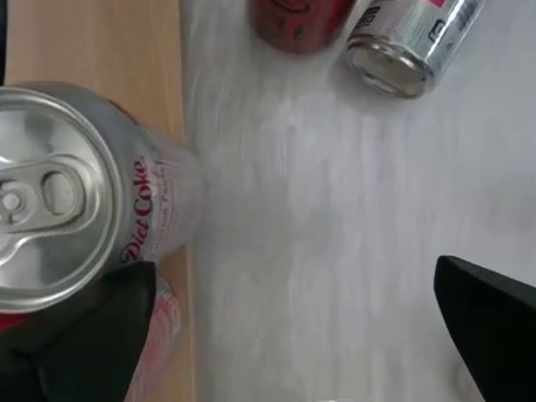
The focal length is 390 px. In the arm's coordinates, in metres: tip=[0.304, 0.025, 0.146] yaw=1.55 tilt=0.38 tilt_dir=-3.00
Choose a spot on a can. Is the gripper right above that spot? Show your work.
Can: at (27, 192)
Spot straight below the gripper: (284, 247)
Offset right in the picture ≈ -0.064 m
Offset up in the picture ≈ 0.024 m
Picture right, in the arm's axes = (cos(yaw), sin(yaw)) = (cos(1.55), sin(1.55)) = (0.021, 1.000)
Picture up, in the arm's axes = (-sin(yaw), cos(yaw)) = (-1.000, 0.021)
Move = offset right * picture right + offset up * picture up = -0.064 * (0.021, 1.000) + 0.024 * (-1.000, 0.021) = (-0.025, -0.063) m
Goal = tip + move = (0.304, 0.025) + (-0.025, -0.063) = (0.279, -0.038) m
Length of the move = sqrt((-0.025)^2 + (-0.063)^2) = 0.068 m
Lined up (within 0.02 m)? 0.068 >= 0.02, so no
